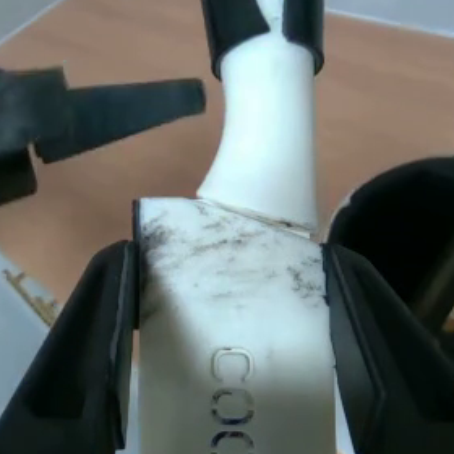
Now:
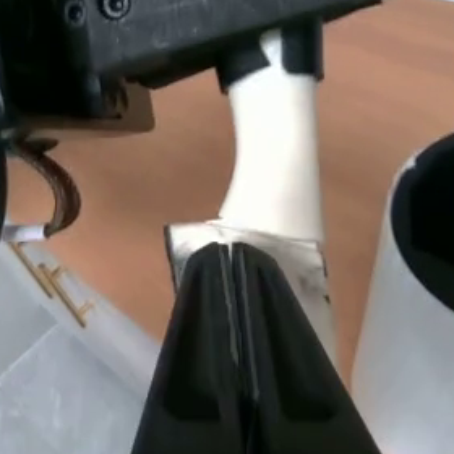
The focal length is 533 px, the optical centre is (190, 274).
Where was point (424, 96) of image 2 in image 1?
[388, 121]
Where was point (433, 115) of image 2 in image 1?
[397, 139]
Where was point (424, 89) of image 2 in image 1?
[388, 115]
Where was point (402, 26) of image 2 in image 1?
[368, 54]
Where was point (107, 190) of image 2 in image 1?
[93, 224]
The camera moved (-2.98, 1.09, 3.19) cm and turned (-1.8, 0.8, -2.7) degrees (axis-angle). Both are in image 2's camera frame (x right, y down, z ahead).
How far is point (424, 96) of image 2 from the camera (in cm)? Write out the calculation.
Same point in image 1: (388, 121)
Lens distortion: small
With the camera's turn undone = (388, 121) rotated by (1.8, -0.8, 2.7) degrees = (389, 113)
Parallax in x = 389 − 424 = -35 px
Pixels from centre = 389 − 190 = 199 px
Depth = (focal length × move right − pixels from centre × move ahead) / parallax = (533 × (-2.98) − 199 × 3.19) / (-35) = (-1588.34 − 634.81) / (-35) = -2223.15 / (-35) = 63.5 cm
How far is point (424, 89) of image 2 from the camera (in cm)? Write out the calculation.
Same point in image 1: (388, 115)
Lens distortion: small
With the camera's turn undone = (388, 115) rotated by (1.8, -0.8, 2.7) degrees = (389, 107)
Parallax in x = 389 − 424 = -35 px
Pixels from centre = 389 − 190 = 199 px
Depth = (focal length × move right − pixels from centre × move ahead) / parallax = (533 × (-2.98) − 199 × 3.19) / (-35) = (-1588.34 − 634.81) / (-35) = -2223.15 / (-35) = 63.5 cm
